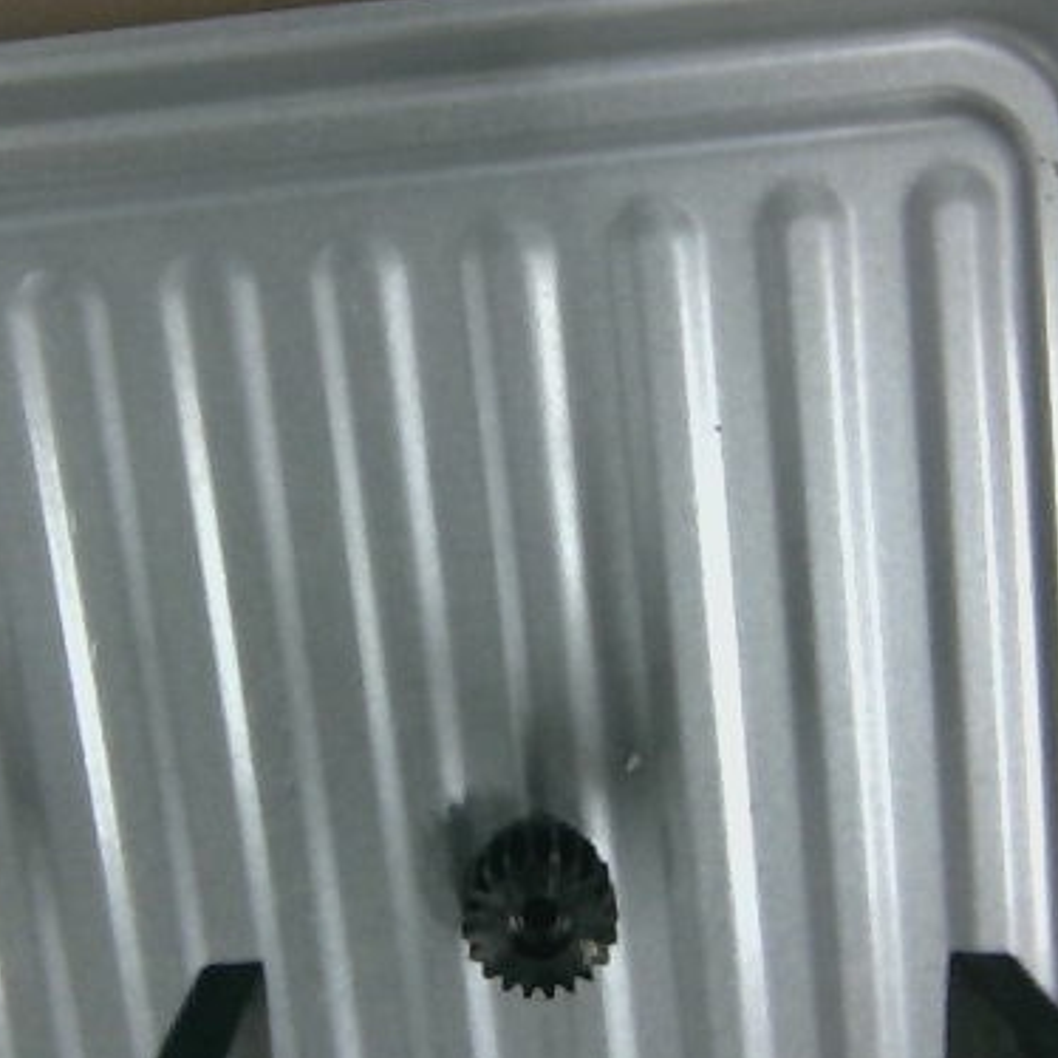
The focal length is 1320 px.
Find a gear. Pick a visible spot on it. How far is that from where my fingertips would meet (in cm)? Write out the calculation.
Where the fingertips would meet: pixel (600, 1005), depth ≈ 16.0 cm
Gear: pixel (538, 900), depth ≈ 17.9 cm
Forward = object depth - fingertip depth = 17.9 - 16.0 = 1.9 cm
Right of the fingertips ≈ -0.7 cm
Down from the fingertips ≈ -0.7 cm
Distance = √(forward² + right² + down²) = √(1.9² + (-0.7)² + (-0.7)²) = 2.1 cm
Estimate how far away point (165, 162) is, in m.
0.174
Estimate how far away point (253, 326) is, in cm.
17.8
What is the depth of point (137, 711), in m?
0.185
